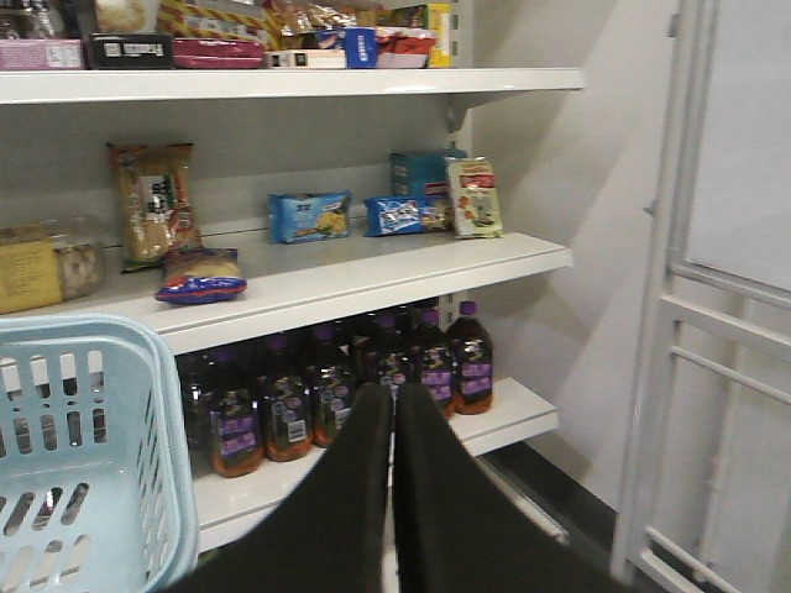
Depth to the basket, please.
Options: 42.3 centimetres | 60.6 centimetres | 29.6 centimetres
42.3 centimetres
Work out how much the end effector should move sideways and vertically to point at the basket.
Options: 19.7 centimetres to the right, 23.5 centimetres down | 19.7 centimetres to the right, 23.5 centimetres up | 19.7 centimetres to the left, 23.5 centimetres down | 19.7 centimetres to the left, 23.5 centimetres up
19.7 centimetres to the left, 23.5 centimetres down
